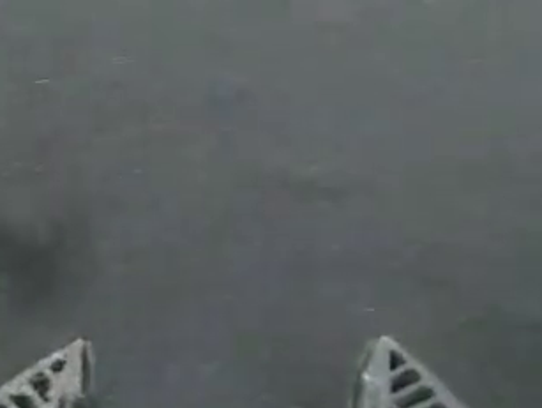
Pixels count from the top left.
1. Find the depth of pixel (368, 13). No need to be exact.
~28 cm
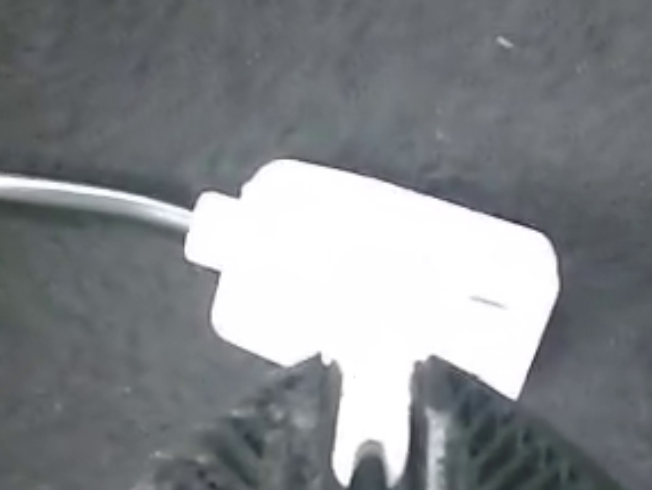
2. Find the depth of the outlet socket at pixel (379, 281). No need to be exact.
~15 cm
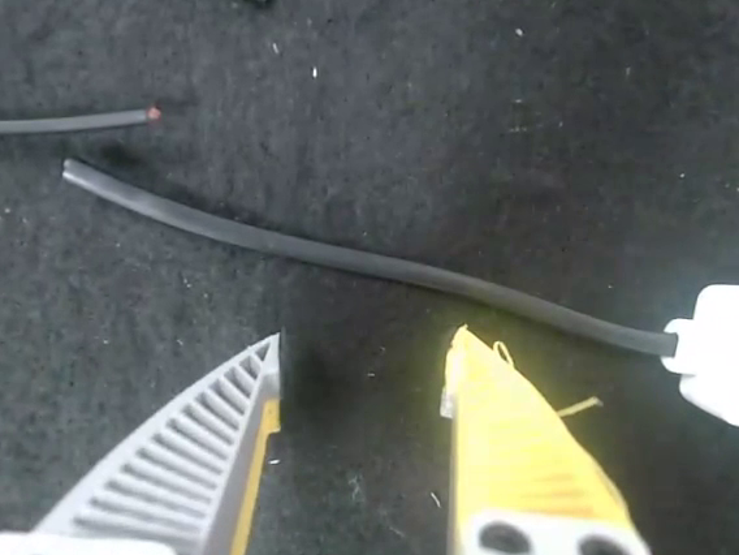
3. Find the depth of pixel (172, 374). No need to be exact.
~13 cm
